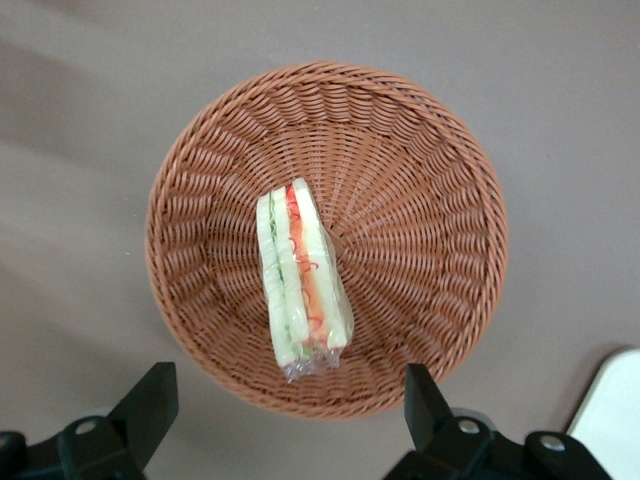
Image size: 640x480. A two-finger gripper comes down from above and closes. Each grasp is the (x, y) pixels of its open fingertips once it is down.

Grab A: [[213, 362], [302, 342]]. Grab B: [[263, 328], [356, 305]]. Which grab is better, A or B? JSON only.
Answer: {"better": "B", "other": "finger_hits_object"}

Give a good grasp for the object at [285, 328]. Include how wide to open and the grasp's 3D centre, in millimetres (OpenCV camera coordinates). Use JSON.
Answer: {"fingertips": [[253, 312], [356, 285]], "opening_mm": 77, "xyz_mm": [-13, 38, 277]}

